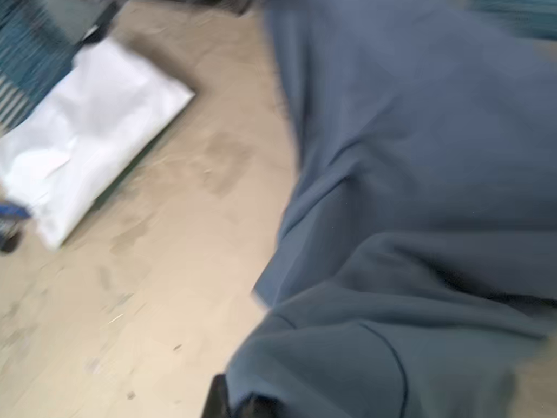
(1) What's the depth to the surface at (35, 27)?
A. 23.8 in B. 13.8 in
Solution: A. 23.8 in
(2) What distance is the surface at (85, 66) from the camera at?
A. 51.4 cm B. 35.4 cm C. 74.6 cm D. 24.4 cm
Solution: A. 51.4 cm
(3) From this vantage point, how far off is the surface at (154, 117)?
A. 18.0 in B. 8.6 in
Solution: A. 18.0 in
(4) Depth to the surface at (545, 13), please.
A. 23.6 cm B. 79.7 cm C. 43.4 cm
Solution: C. 43.4 cm
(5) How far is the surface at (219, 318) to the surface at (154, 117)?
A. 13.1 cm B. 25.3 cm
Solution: B. 25.3 cm
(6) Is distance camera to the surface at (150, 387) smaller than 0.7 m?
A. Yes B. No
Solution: A. Yes
